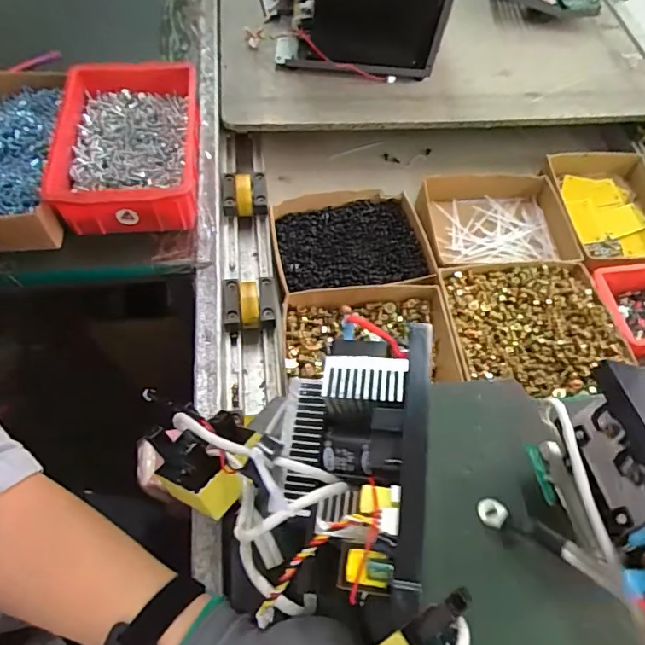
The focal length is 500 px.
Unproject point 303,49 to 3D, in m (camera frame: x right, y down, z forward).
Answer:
(-0.025, -0.360, 0.660)

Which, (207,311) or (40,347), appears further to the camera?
(40,347)

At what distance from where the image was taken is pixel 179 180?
20.25 inches

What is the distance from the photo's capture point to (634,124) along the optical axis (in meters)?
0.66

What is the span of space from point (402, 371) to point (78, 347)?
0.87 meters

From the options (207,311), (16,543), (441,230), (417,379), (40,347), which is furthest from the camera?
(40,347)

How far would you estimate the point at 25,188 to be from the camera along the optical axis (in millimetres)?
509

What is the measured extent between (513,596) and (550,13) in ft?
2.56

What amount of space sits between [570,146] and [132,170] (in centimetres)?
57.6

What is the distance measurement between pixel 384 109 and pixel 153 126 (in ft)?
0.94

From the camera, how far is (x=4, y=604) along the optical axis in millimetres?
314

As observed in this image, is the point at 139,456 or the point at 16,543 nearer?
the point at 16,543

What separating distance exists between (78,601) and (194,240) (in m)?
0.33

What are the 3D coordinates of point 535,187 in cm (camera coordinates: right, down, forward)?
(27.5, -17.5, 64.5)

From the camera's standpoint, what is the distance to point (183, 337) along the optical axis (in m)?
0.91

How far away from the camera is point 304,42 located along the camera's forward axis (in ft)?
2.16

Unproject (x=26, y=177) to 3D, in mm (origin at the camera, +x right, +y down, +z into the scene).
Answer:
(-307, -150, 517)

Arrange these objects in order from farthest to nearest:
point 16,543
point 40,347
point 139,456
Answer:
point 40,347 → point 139,456 → point 16,543

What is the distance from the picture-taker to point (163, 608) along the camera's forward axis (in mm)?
314

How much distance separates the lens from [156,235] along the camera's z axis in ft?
1.69

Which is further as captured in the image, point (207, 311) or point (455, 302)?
point (455, 302)

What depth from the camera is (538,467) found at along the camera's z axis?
0.37 metres

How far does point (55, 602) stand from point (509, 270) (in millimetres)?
501
